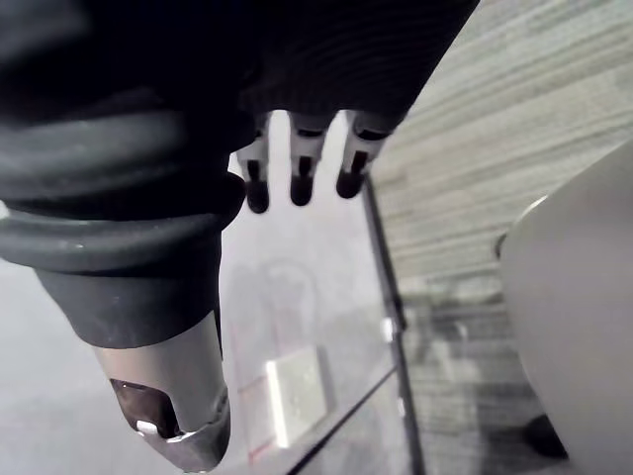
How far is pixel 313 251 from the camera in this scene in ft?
1.384

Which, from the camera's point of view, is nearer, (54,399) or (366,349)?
(54,399)

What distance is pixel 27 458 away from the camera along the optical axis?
15.0 cm

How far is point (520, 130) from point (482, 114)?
0.236 ft

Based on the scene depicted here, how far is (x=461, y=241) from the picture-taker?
0.563 m

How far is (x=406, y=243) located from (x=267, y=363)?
420 millimetres

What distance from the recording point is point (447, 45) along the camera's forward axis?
0.063 m

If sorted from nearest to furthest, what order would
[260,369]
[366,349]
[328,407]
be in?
[260,369] → [328,407] → [366,349]

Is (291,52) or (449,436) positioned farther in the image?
(449,436)

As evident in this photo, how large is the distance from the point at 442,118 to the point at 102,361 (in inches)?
26.25

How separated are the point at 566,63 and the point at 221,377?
0.685 metres

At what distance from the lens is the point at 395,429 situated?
0.524 metres

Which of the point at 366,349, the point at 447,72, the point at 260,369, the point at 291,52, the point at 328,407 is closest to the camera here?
the point at 291,52

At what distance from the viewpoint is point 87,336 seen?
0.198 ft

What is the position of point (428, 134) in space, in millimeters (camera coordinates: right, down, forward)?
(243, -233, 597)

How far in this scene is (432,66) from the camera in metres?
0.069

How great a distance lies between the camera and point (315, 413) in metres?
0.352

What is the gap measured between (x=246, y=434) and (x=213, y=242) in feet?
0.889

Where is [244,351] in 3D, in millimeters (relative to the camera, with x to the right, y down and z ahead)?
(-61, 98, 287)

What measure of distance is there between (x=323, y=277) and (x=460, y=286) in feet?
0.982

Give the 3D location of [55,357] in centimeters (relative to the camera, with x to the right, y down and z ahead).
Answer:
(-14.4, 6.2, 16.9)

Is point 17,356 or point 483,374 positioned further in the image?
point 483,374

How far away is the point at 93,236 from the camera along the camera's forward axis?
0.049 metres
